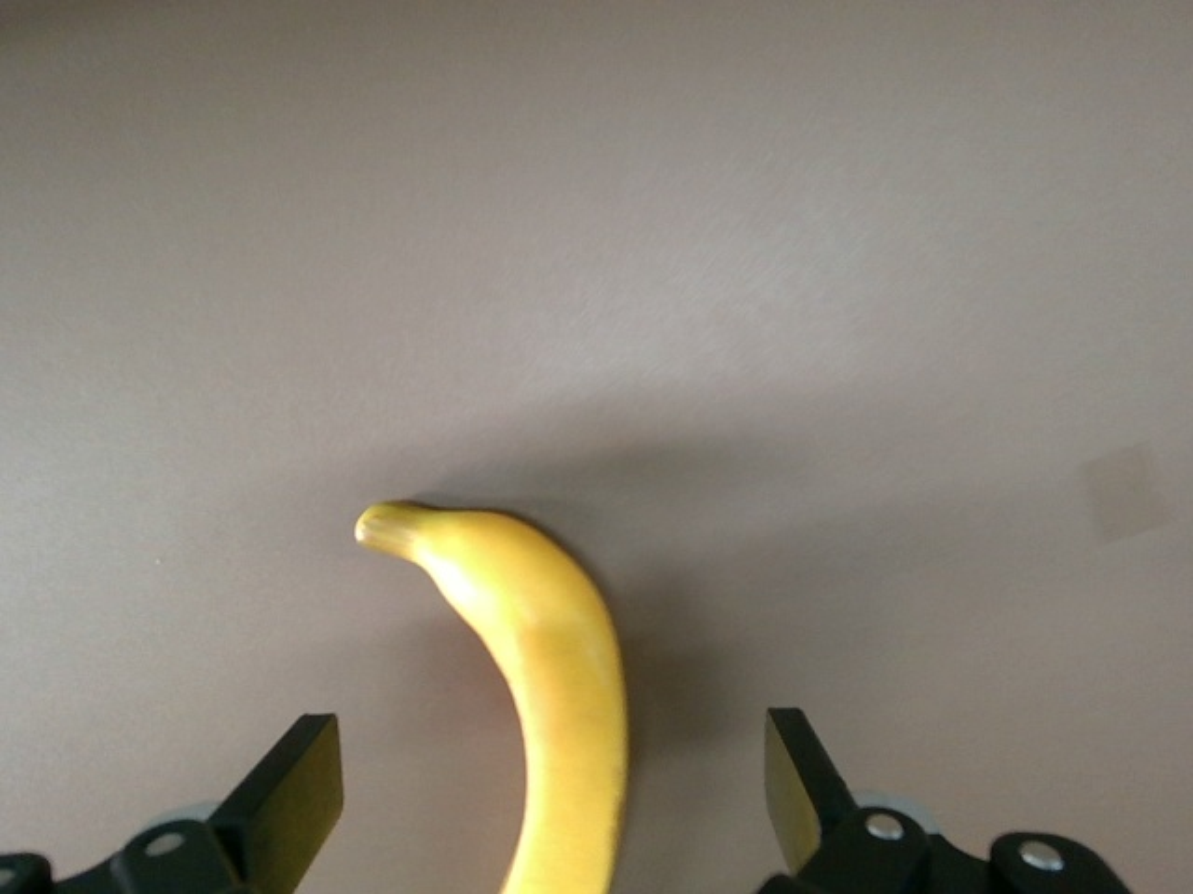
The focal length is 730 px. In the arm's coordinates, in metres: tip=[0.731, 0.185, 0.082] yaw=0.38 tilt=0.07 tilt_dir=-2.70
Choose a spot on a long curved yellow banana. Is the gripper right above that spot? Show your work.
Long curved yellow banana: at (519, 591)
Spot straight below the gripper: (584, 629)
Error right in the image: about -0.021 m
Error up in the image: about 0.013 m
Image right, in the arm's axes = (cos(yaw), sin(yaw)) = (cos(0.38), sin(0.38)) = (0.929, 0.371)
Image up, in the arm's axes = (-sin(yaw), cos(yaw)) = (-0.371, 0.929)
Move = error right * image right + error up * image up = -0.021 * (0.929, 0.371) + 0.013 * (-0.371, 0.929) = (-0.024, 0.004) m
Goal = tip + move = (0.731, 0.185) + (-0.024, 0.004) = (0.707, 0.189) m
Distance to move = sqrt((-0.024)^2 + 0.004^2) = 0.024 m
Lined up (within 0.02 m)? 0.024 >= 0.02, so no
